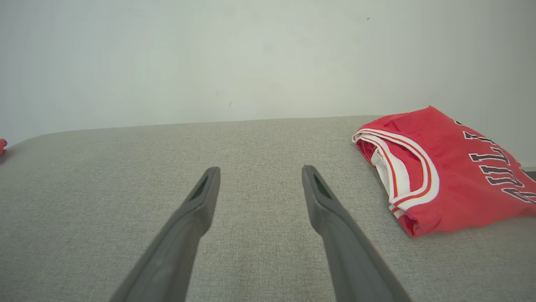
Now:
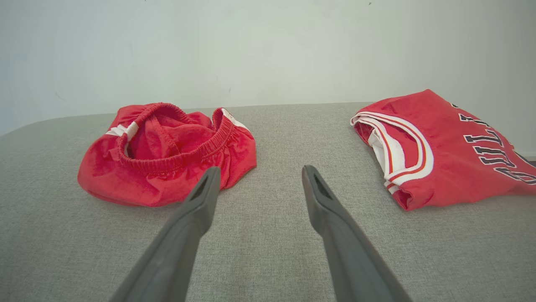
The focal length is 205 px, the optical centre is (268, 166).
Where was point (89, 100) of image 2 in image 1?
[90, 114]
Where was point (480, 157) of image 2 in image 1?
[486, 176]
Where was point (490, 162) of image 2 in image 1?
[498, 182]
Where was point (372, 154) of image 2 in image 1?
[375, 174]
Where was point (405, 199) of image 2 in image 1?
[412, 225]
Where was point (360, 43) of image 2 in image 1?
[360, 57]
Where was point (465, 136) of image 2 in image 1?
[471, 155]
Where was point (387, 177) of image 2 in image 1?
[392, 201]
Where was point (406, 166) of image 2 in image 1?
[411, 189]
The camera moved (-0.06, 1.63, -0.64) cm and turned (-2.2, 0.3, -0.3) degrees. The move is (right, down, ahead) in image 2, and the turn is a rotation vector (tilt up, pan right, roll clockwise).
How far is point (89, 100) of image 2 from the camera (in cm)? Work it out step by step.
In image 1: (90, 114)
Lens distortion: too large to triangulate
Depth by eye ~ 65.1 cm
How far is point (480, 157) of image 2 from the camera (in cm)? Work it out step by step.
In image 1: (486, 176)
Lens distortion: too large to triangulate
Depth by eye ~ 24.0 cm
